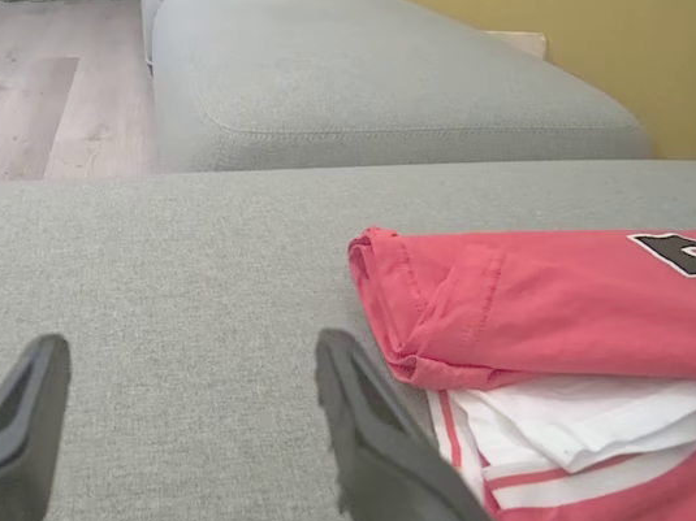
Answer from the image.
Which is at a greater distance from the camera, the spot at pixel (120, 31) or the spot at pixel (9, 100)?
Answer:
spot at pixel (120, 31)
I want to know how far the spot at pixel (20, 122) is from the camera. Answer in meters. Number only.
Answer:
1.62
depth from camera for the spot at pixel (561, 83)
Answer in meters. Number only.
Answer:
0.92
What distance is the spot at pixel (285, 120) from the camera at in meters? Number only.
Answer:
0.72
